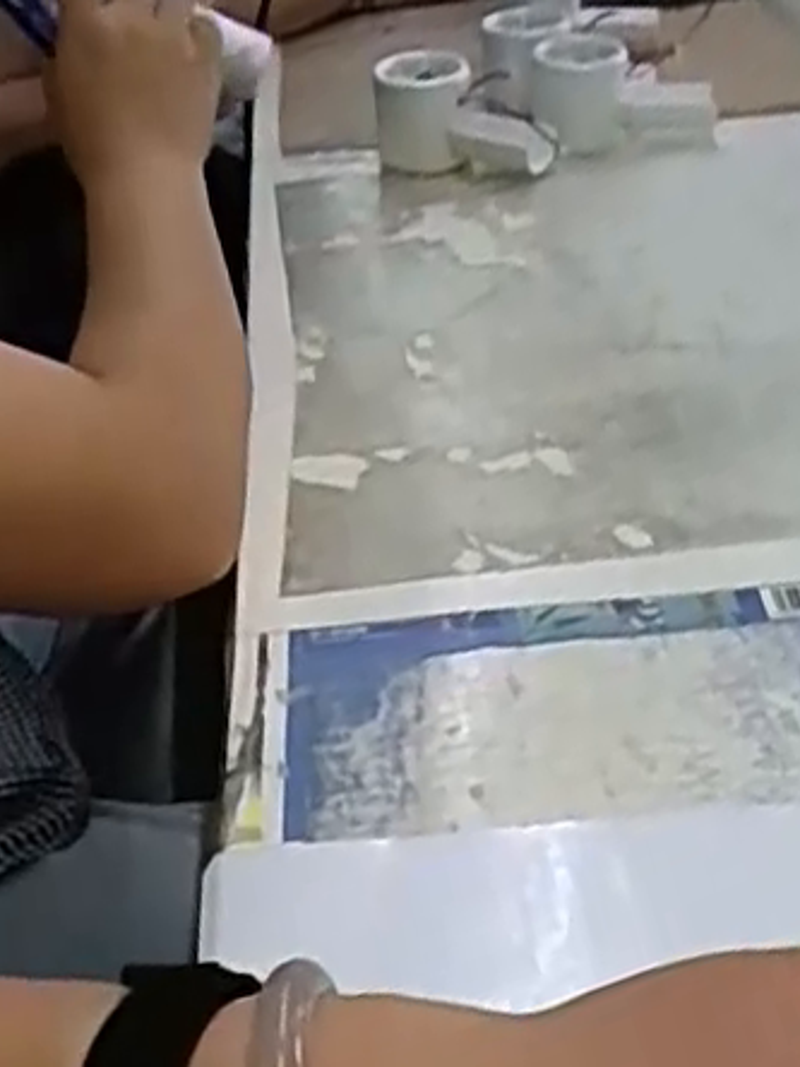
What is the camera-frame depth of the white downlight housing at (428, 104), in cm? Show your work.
Opposite edges: (421, 49), (421, 175)
True size parallel to the image plane: about 7.7 cm
Size in the image = 175 - 49 = 126 px
Focal length: about 1470 px
Distance from the camera = focal length * true size / size in the image = 1470 * 7.7 / 126 = 89.8 cm
